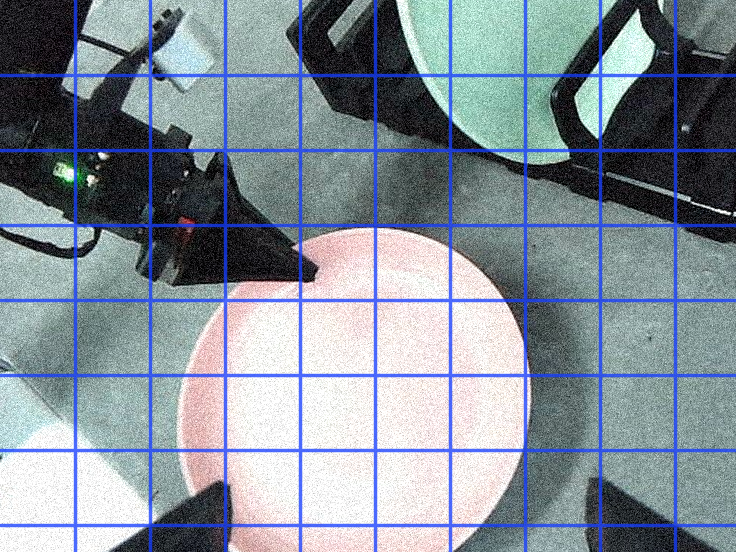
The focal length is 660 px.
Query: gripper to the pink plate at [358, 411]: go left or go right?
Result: Confirmed: left.
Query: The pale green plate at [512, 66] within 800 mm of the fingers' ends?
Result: Yes
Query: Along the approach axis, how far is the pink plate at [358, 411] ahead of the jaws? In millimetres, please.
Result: 257 mm more.
